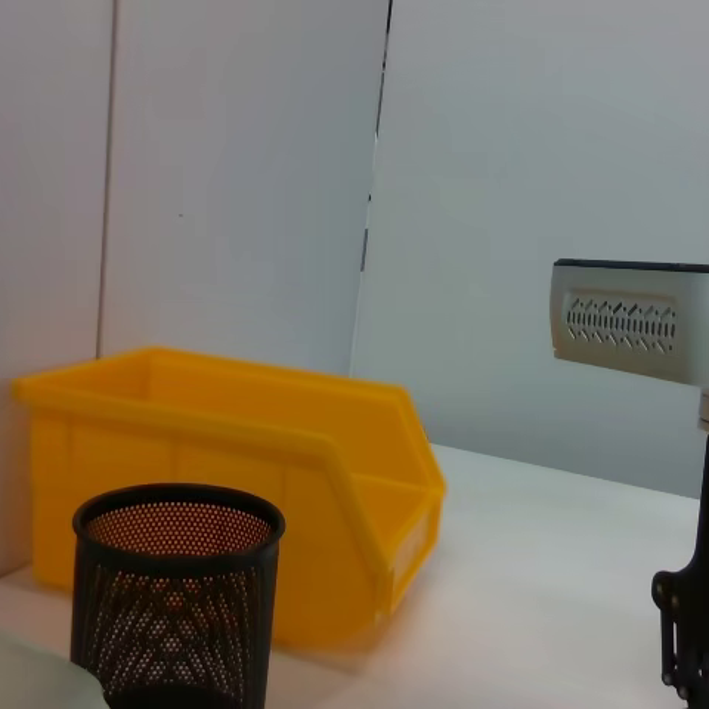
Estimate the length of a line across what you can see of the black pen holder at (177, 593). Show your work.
Physical size ≈ 7.6 cm
Edge pixels: (73, 594), (273, 598)
Apparent size = √((273 - 73)² + (598 - 594)²) = 200 px
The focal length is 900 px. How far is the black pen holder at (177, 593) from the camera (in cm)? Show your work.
Distance from the camera = focal length × physical size / apparent size = 900 × 7.6 / 200 = 34.2 cm
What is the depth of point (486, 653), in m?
0.491
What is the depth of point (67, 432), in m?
0.481
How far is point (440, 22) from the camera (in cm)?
89.4
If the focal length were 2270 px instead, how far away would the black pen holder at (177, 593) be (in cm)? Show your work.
Distance from the camera = focal length × physical size / apparent size = 2270 × 7.6 / 200 = 86.3 cm
